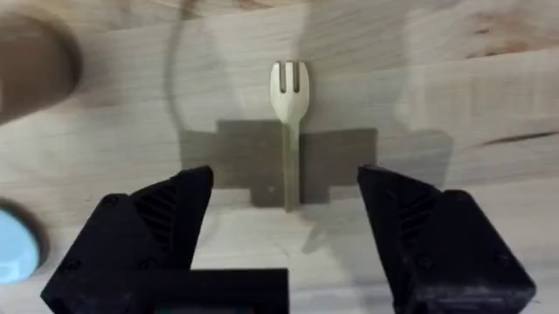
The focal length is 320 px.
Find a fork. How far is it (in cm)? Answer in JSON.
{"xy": [289, 113], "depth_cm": 21.0}
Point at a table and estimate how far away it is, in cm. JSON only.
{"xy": [454, 96], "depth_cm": 20.8}
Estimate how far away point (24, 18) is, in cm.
18.9
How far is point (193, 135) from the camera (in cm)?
22.2
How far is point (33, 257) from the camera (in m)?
0.252
